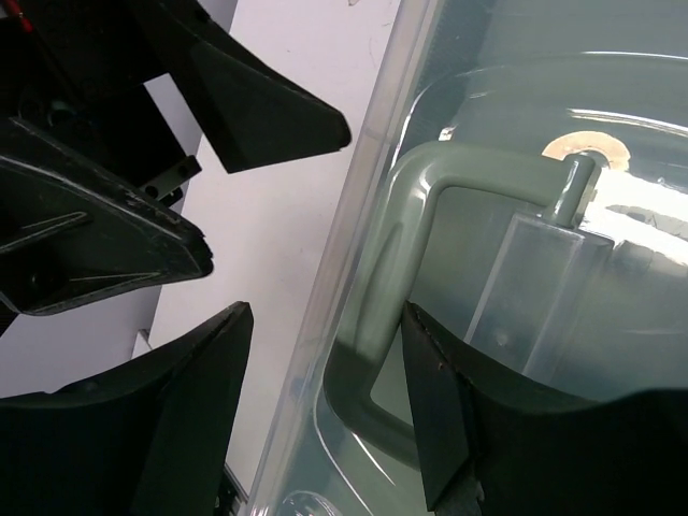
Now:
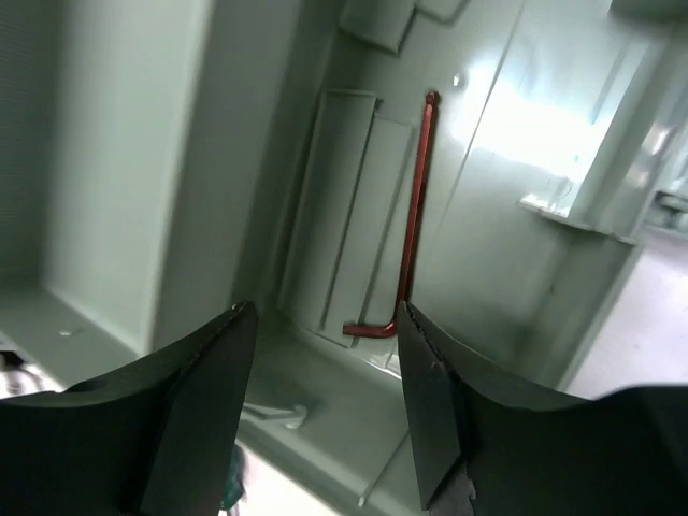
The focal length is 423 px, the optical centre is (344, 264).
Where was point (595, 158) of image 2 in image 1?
out of view
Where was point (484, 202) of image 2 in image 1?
out of view
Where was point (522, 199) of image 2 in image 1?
out of view
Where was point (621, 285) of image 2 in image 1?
out of view
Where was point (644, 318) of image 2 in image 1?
out of view
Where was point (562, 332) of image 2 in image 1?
out of view
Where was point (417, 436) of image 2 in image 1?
on the gripper
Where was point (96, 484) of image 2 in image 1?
on the gripper
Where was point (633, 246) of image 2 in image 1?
out of view
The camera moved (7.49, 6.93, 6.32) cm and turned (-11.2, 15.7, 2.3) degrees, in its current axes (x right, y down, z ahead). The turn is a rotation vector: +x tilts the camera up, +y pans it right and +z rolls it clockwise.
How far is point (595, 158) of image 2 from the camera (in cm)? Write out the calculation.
In image 1: out of view, so can't triangulate
Depth by eye ~ 22.4 cm
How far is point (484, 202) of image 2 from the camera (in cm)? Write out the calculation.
In image 1: out of view, so can't triangulate
Depth by eye ~ 25.3 cm
